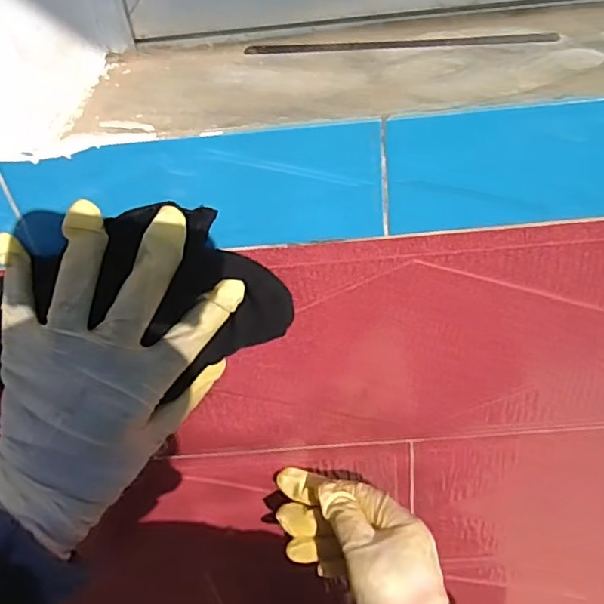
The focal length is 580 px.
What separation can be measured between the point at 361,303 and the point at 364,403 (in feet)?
0.353

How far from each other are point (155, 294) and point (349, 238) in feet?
0.360

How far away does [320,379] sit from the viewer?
0.412 metres

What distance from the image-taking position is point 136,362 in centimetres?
31.9

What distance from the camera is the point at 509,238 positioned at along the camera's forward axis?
324mm

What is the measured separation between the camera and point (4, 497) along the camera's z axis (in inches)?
12.28

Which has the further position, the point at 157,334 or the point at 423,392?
the point at 423,392

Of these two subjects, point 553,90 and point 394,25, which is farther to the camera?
point 394,25

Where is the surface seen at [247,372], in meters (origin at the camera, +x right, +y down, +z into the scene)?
(-0.037, 0.044, 0.401)

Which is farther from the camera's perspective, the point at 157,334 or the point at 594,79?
the point at 157,334

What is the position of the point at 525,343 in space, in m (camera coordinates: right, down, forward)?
(0.145, 0.024, 0.383)

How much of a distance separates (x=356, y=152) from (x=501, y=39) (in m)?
0.123

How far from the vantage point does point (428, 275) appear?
341 mm

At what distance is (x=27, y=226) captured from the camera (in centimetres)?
32.0

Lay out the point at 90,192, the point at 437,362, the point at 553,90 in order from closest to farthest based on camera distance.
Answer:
the point at 553,90, the point at 90,192, the point at 437,362

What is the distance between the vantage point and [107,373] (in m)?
0.313

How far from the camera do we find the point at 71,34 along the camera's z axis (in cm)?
31.3

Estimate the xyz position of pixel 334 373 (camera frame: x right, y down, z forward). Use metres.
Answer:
(0.022, 0.046, 0.408)

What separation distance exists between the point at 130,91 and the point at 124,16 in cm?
5.8

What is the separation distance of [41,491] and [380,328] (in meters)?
0.206

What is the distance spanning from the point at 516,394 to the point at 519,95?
0.737 ft

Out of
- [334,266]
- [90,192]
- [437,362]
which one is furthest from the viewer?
[437,362]

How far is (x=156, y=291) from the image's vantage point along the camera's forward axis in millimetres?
311
